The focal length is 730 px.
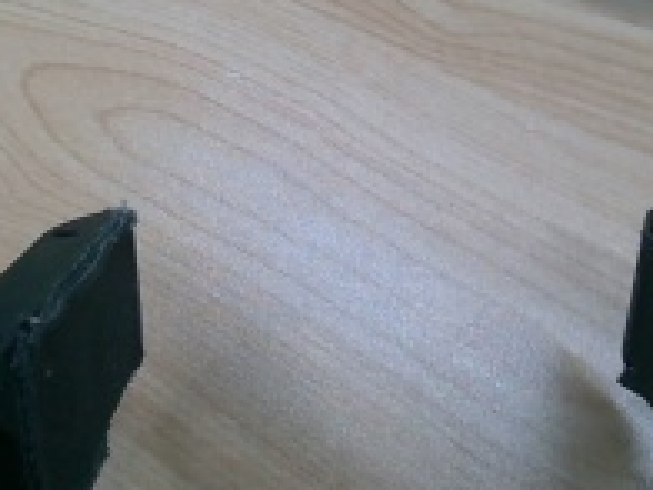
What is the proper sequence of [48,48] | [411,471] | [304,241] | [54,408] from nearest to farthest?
[54,408], [411,471], [304,241], [48,48]

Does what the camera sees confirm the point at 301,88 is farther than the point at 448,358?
Yes

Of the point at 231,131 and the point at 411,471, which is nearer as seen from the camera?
the point at 411,471

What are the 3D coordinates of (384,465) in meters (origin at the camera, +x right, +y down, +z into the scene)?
(0.008, 0.031, 0.104)

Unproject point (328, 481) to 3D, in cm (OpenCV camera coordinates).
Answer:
(0.0, 3.4, 10.3)

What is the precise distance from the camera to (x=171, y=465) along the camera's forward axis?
10.5cm

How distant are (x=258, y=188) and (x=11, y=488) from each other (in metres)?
0.07

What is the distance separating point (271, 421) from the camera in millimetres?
108

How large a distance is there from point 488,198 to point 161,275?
5.8cm

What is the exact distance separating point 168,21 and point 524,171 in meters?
0.08

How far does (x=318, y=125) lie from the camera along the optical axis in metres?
0.14

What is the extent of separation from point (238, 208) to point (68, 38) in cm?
5.9

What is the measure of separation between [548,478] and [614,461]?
1.0 centimetres

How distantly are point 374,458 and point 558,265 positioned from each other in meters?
0.04

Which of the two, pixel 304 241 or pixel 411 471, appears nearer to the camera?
pixel 411 471

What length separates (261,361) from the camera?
113mm

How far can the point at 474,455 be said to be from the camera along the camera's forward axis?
105mm

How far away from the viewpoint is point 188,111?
14.0 cm

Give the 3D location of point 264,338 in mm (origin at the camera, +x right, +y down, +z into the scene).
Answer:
(-10, 15, 115)

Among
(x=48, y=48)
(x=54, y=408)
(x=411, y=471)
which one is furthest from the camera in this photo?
(x=48, y=48)

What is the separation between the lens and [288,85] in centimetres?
14.3

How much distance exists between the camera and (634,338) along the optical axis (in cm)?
10.6

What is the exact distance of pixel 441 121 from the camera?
137 mm
